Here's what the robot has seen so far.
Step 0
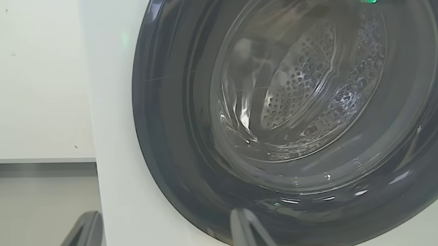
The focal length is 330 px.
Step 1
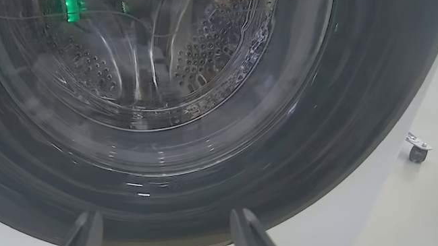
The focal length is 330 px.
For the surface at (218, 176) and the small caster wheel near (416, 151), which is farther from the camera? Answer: the small caster wheel near (416, 151)
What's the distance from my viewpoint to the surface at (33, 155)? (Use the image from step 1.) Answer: approx. 29.7 centimeters
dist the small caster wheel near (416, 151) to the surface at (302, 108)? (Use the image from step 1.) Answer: approx. 100.0 centimeters
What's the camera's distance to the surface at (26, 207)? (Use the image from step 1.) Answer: approx. 29.3 centimeters
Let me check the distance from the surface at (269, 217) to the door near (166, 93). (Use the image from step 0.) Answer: approx. 23.8 centimeters
